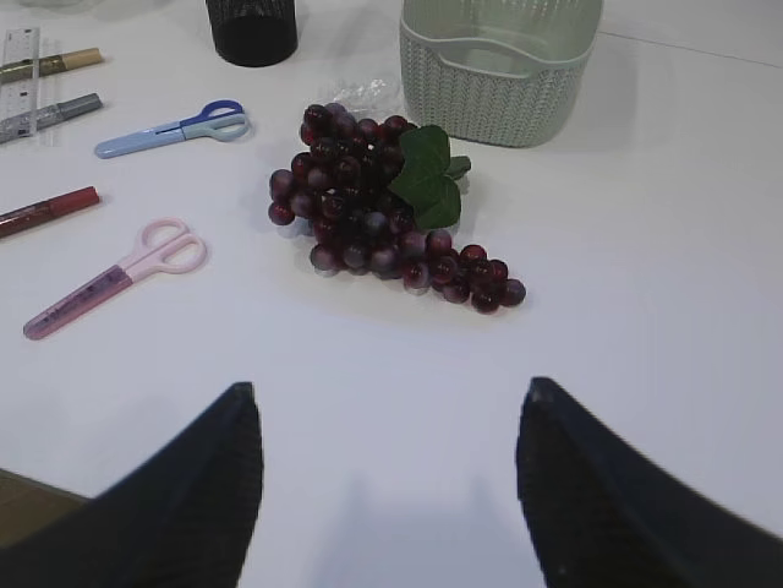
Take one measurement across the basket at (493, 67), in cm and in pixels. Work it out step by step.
Real size ≈ 13.7 cm
Edge pixels: (403, 73), (581, 73)
Apparent size = 581 - 403 = 178 px
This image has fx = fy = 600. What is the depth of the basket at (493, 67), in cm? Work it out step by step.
Distance = focal length · real size / apparent size = 600 · 13.7 / 178 = 46.2 cm
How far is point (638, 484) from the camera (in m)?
0.080
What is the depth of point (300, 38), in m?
0.600
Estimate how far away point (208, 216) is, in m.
0.448
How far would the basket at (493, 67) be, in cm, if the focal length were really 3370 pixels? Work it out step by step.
Distance = focal length · real size / apparent size = 3370 · 13.7 / 178 = 259.4 cm
